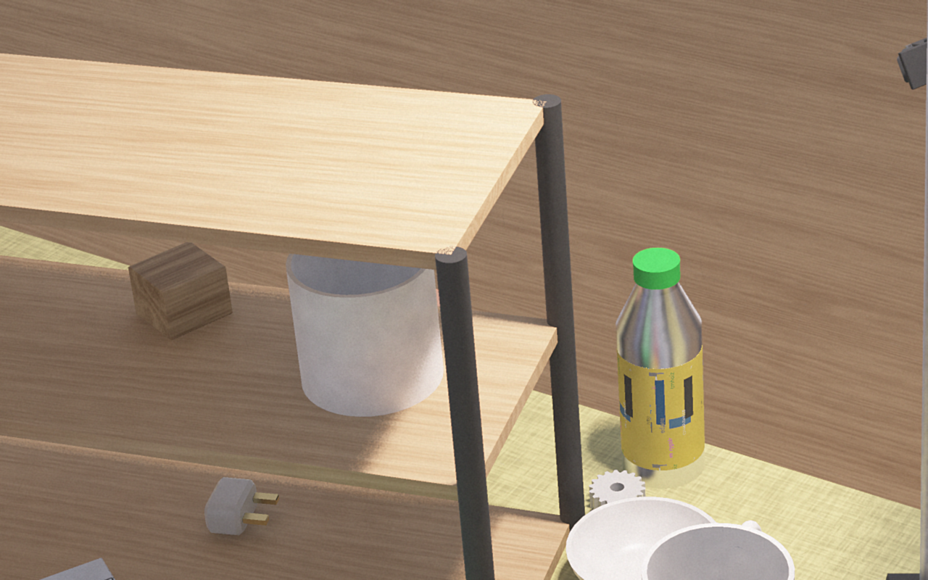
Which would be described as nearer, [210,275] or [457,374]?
[457,374]

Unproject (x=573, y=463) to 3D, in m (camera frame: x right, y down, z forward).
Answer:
(0.069, 0.110, 1.470)

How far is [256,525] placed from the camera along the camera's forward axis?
1519 mm

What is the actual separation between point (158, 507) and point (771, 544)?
1.426 feet

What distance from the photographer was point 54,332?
1454mm

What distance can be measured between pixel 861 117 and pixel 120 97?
2014mm

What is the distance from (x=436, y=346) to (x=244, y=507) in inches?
8.83

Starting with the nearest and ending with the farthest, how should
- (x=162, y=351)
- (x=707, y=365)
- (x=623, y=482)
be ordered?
(x=162, y=351) → (x=623, y=482) → (x=707, y=365)

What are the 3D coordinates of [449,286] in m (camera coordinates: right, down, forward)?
(-0.008, -0.002, 1.205)

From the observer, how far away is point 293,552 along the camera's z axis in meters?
1.49

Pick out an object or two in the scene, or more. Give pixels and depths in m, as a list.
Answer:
- block (180, 290): 1.424 m
- charger (235, 506): 1.500 m

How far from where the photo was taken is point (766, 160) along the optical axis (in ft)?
10.38

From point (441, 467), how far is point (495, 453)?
0.117 ft

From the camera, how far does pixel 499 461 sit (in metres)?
1.58

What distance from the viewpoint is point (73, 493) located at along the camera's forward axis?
1.56 metres

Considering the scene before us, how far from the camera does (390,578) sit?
1463 millimetres

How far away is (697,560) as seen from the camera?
4.477ft

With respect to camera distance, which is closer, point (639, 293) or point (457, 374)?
point (457, 374)
